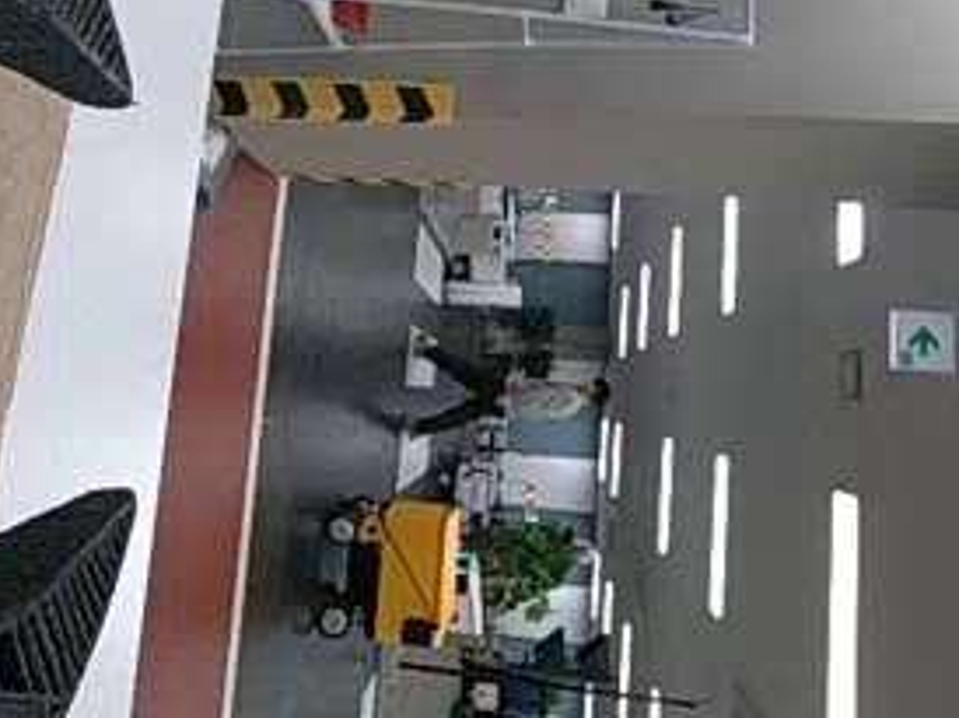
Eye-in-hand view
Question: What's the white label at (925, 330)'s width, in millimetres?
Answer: about 234 millimetres

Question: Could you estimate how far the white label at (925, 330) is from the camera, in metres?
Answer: about 2.815 metres

